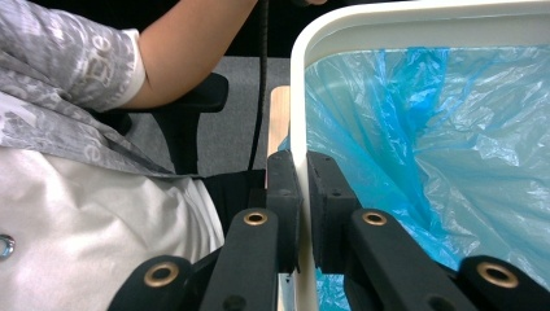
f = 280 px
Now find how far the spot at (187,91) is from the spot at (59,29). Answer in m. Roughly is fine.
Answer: Close to 0.17 metres.
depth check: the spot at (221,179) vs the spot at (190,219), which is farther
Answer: the spot at (221,179)
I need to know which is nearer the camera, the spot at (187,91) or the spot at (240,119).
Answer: Should be the spot at (187,91).
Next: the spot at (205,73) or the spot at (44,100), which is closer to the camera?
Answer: Pretty sure it's the spot at (44,100).
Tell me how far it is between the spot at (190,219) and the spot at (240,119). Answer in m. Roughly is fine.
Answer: About 0.97 metres apart.
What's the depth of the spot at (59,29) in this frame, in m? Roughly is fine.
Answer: The depth is 0.32 metres.
